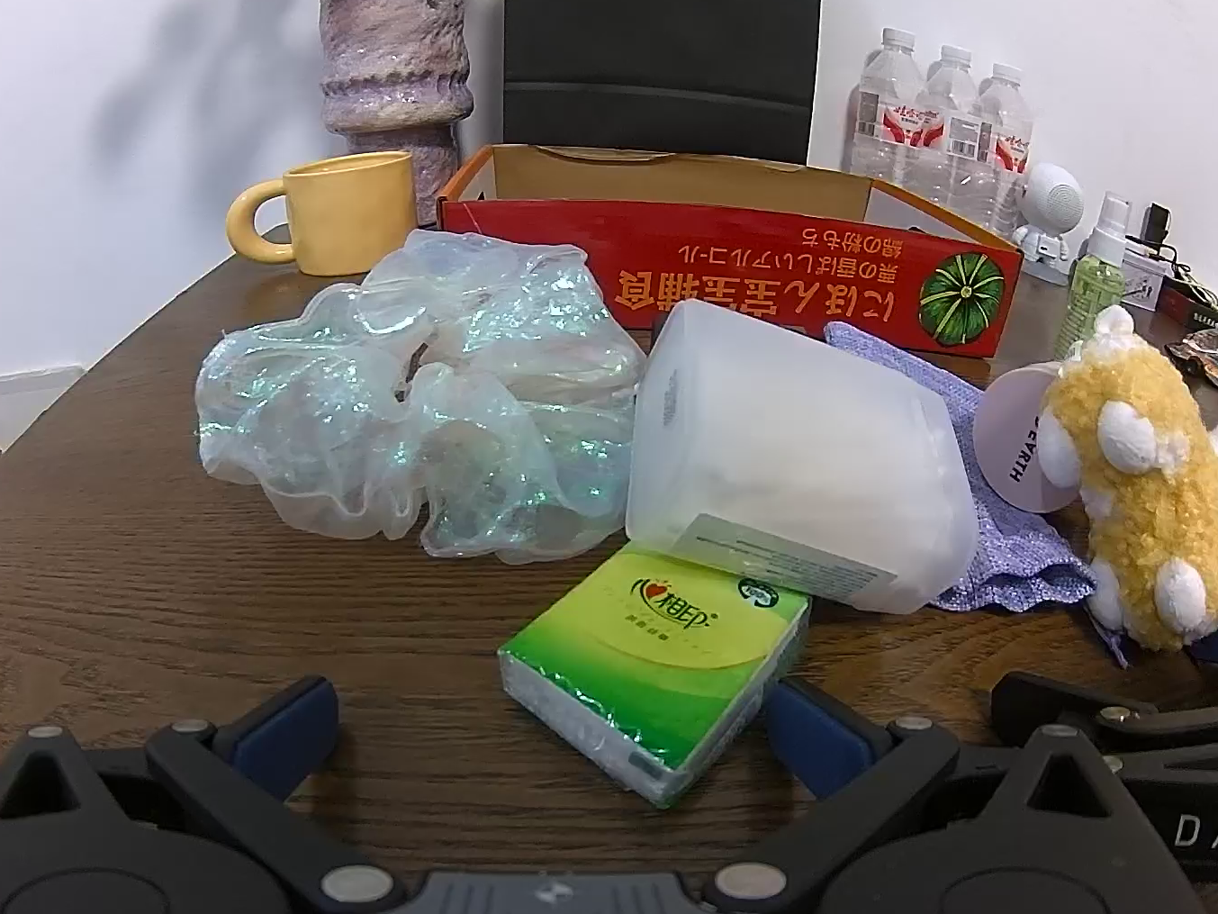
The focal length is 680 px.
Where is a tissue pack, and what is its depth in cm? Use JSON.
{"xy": [661, 653], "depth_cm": 14.8}
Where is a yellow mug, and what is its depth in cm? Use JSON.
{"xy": [350, 210], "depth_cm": 40.8}
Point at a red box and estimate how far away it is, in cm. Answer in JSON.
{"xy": [780, 242], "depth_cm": 30.9}
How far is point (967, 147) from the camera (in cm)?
51.2
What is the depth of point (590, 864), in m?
0.128
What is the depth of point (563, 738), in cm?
14.9
